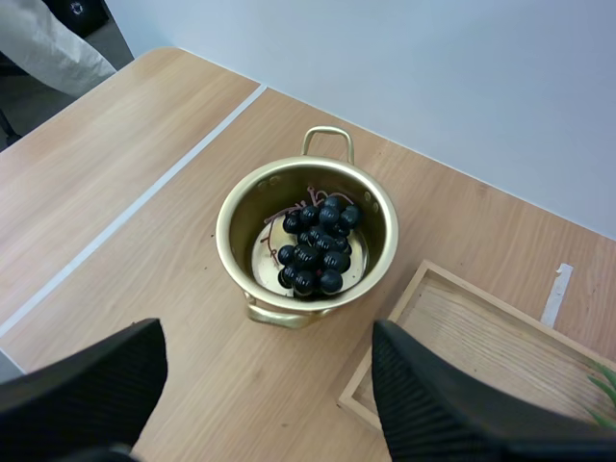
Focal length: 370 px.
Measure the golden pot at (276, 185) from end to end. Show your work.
Physical size ≈ 16.4 cm
Edge pixels: (232, 278), (379, 185)
Size in the image = √((379 − 232)² + (278 − 185)²) = 174 px
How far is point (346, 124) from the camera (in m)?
0.505
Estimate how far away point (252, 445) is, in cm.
31.4
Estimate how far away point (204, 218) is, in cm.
43.4
